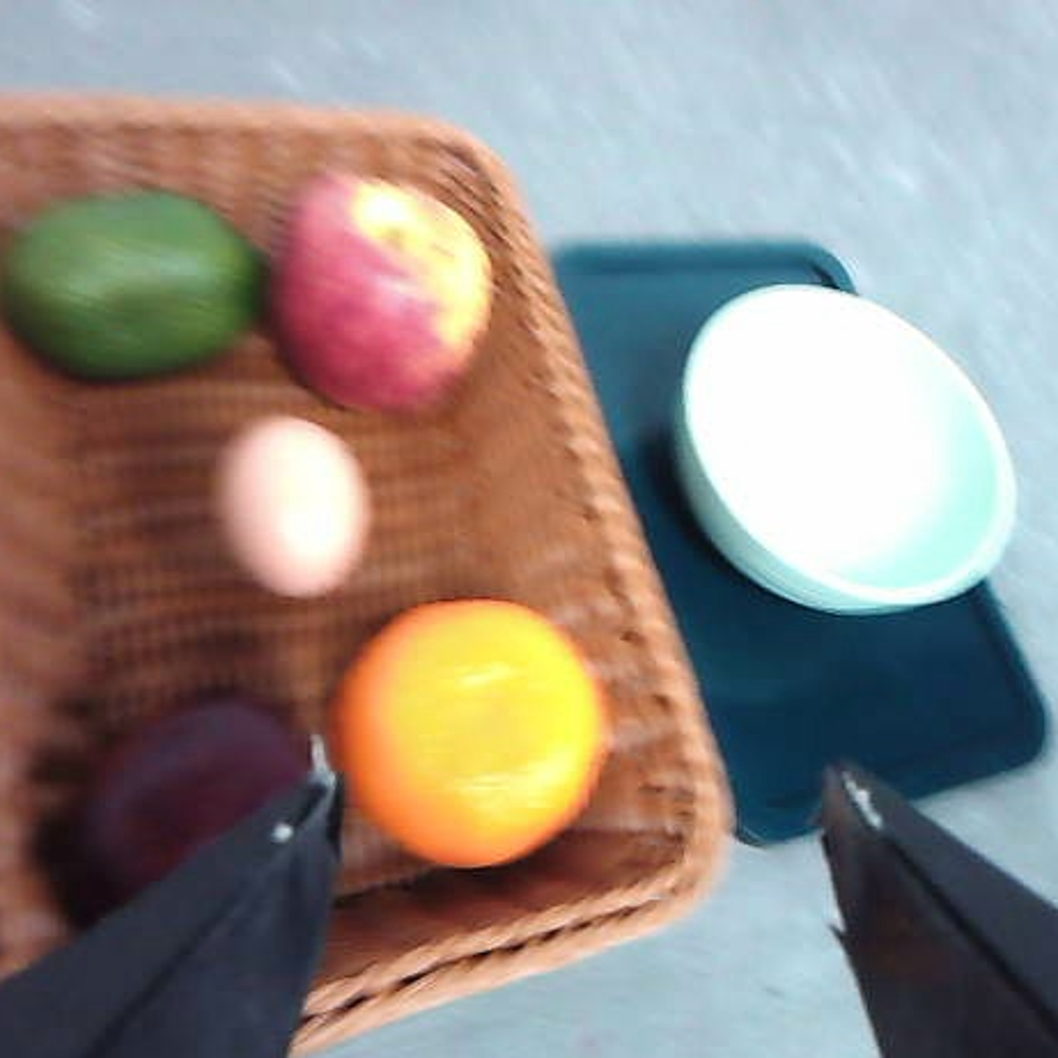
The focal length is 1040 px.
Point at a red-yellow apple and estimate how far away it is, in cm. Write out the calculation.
Position in the image: (382, 288)
Opposite edges: (332, 397), (422, 194)
Apparent span = √((422 − 332)² + (397 − 194)²) = 222 px
True span ≈ 7.6 cm
Distance from the camera = focal length × true span ÷ apparent span = 1040 × 7.6 ÷ 222 = 35.6 cm
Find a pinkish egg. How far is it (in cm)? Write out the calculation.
Position in the image: (292, 506)
Opposite edges: (293, 418), (293, 595)
Apparent span = 595 − 418 = 177 px
True span ≈ 5.8 cm
Distance from the camera = focal length × true span ÷ apparent span = 1040 × 5.8 ÷ 177 = 34.1 cm
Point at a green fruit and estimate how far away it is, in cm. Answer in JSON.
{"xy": [129, 281], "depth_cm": 32.0}
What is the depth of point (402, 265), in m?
0.33
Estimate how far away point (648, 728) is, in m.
0.32
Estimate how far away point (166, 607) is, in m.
0.33
